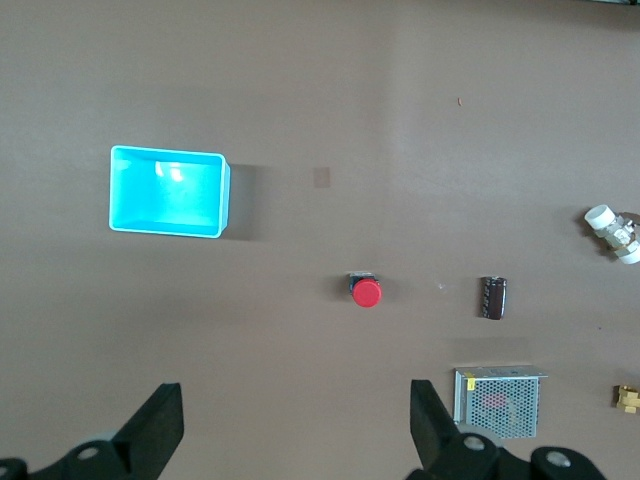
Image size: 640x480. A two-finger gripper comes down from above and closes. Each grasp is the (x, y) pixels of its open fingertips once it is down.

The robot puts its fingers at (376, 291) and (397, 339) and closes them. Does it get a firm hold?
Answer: No

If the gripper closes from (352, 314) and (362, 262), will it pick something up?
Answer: Yes

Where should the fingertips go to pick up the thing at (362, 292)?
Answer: [[346, 299], [382, 277]]

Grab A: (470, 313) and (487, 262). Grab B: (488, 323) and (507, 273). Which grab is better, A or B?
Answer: B

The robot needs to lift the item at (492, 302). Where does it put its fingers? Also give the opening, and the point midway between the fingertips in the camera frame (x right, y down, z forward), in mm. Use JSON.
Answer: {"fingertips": [[470, 290], [514, 304]], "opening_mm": 73, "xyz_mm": [259, 81, 591]}

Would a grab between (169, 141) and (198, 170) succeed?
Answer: No

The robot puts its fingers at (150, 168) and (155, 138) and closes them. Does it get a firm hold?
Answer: Yes

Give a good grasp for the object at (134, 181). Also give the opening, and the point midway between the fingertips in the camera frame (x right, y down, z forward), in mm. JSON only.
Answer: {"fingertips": [[173, 240], [174, 220]], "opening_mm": 28, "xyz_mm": [-206, -19, 536]}

